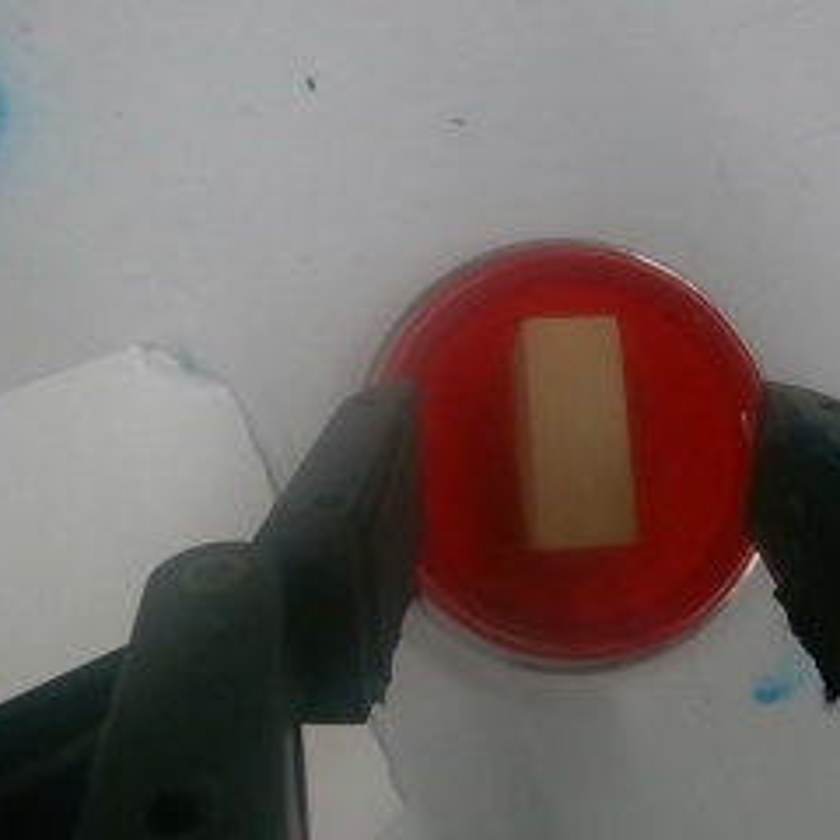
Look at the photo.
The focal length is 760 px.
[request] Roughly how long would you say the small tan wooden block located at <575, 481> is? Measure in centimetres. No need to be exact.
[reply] 4
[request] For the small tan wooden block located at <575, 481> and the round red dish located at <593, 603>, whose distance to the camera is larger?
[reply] round red dish
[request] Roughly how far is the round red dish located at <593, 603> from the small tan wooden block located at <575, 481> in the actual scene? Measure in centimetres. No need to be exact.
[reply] 3
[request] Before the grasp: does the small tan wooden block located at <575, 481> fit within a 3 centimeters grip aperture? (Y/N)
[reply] Y
